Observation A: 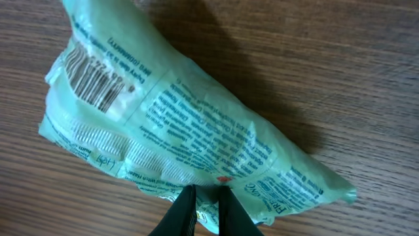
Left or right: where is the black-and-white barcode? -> left
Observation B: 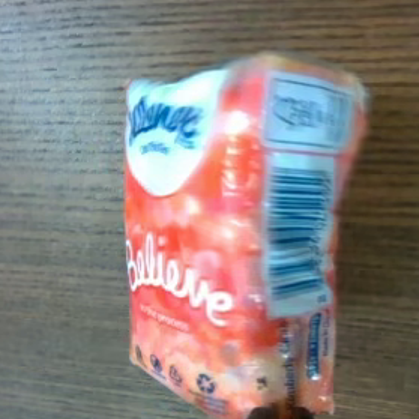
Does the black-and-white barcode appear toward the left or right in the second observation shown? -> right
